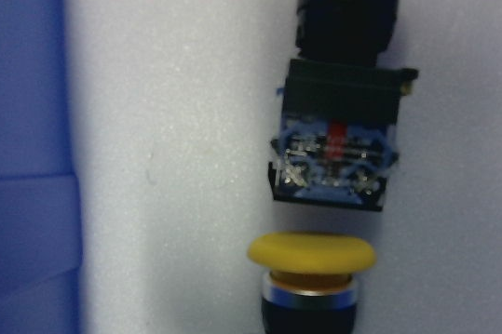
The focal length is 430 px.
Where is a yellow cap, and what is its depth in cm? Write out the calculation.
Position in the image: (294, 252)
Edge pixels: (248, 251), (374, 256)
Size in pixels = sqrt((374 - 248)^2 + (256 - 251)^2) = 126 px
Physical size: about 4.2 cm
Depth = focal length * physical size / size in pixels = 430 * 4.2 / 126 = 14.3 cm
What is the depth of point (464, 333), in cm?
17.0
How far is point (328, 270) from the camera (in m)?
0.132
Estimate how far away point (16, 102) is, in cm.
13.1
